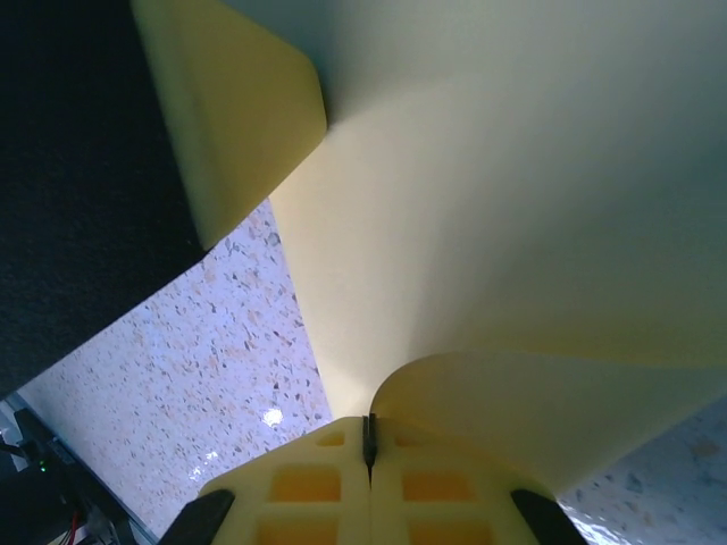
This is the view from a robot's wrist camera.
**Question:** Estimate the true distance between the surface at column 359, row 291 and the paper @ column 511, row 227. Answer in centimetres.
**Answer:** Roughly 3.8 cm.

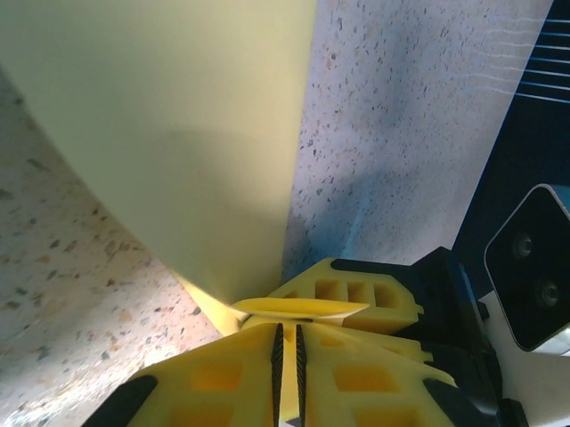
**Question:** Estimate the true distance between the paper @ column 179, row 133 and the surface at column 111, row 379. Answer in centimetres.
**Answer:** Roughly 7.2 cm.

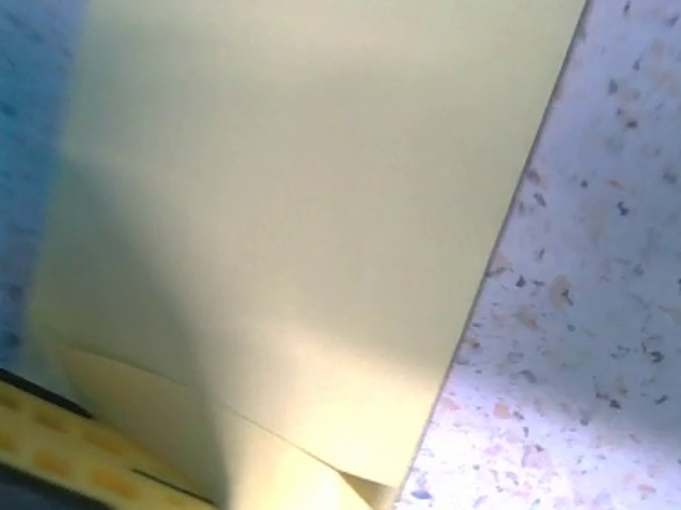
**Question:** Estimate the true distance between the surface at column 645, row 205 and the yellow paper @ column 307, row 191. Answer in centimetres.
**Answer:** Roughly 5.8 cm.

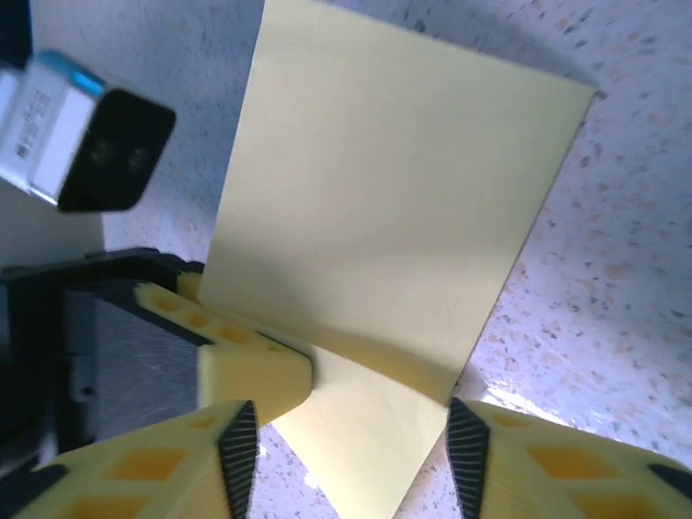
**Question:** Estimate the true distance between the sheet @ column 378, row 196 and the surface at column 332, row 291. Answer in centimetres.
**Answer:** Roughly 3.7 cm.

